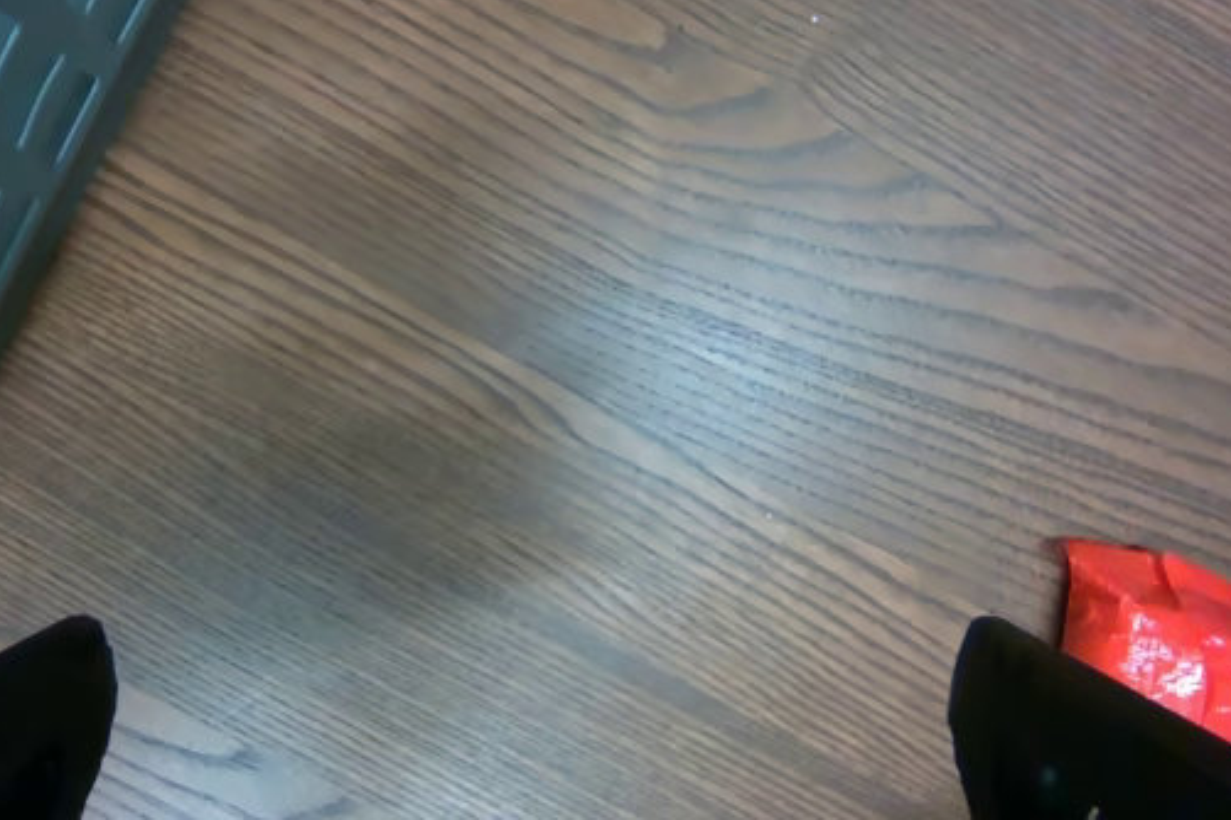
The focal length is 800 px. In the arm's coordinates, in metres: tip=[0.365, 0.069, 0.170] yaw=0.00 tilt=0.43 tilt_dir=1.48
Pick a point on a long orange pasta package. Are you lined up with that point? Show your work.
Long orange pasta package: pixel (1197, 644)
Spot straight below the gripper: (495, 462)
Gap right in the picture ≈ 0.224 m
Gap up in the picture ≈ -0.052 m
Picture right, in the arm's axes = (cos(yaw), sin(yaw)) = (cos(0.00), sin(0.00)) = (1.000, 0.000)
Picture up, in the arm's axes = (-sin(yaw), cos(yaw)) = (0.000, 1.000)
Move = gap right * picture right + gap up * picture up = 0.224 * (1.000, 0.000) + (-0.052) * (0.000, 1.000) = (0.224, -0.052) m
Target = tip + move = (0.365, 0.069) + (0.224, -0.052) = (0.589, 0.017) m
Length of the move = sqrt(0.224^2 + (-0.052)^2) = 0.230 m
Lined up (within 0.02 m)? 0.230 >= 0.02, so no
